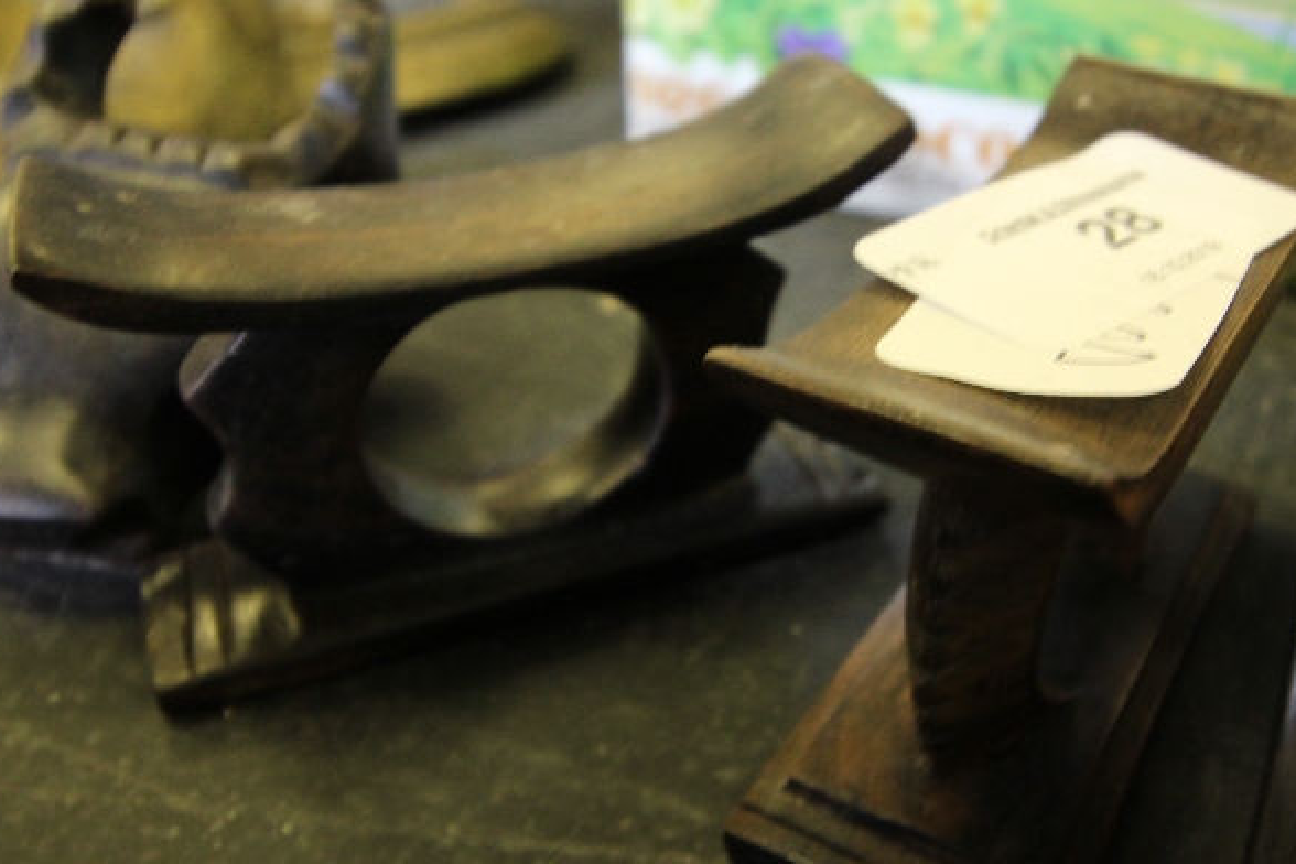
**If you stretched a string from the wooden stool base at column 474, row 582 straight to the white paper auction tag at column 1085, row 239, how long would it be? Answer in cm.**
11.4

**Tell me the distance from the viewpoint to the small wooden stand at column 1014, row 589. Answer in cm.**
23.2

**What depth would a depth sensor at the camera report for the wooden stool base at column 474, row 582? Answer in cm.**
28.8

